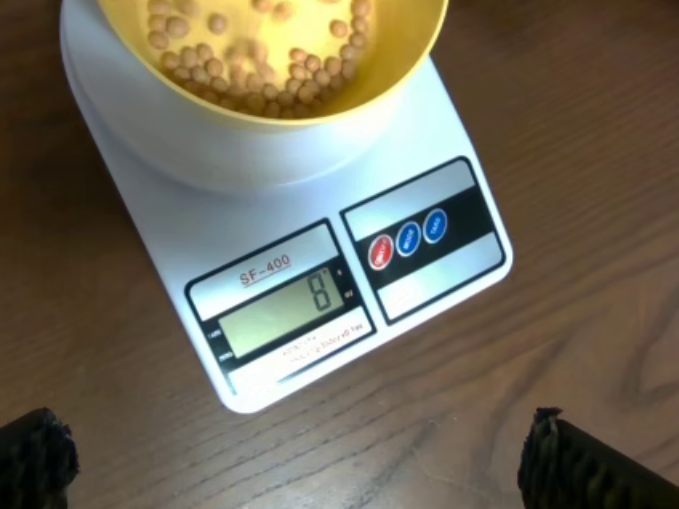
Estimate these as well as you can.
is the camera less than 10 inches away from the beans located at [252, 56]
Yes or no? yes
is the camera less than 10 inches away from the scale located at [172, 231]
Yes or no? yes
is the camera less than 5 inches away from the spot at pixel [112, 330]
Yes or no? no
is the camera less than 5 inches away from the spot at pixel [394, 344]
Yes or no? no
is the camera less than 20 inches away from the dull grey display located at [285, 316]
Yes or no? yes
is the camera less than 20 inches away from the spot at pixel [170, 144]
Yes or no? yes
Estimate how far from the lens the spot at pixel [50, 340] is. The distance from the camera to the spot at pixel [50, 340] is 8.4 inches.
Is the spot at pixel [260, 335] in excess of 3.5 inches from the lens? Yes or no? yes
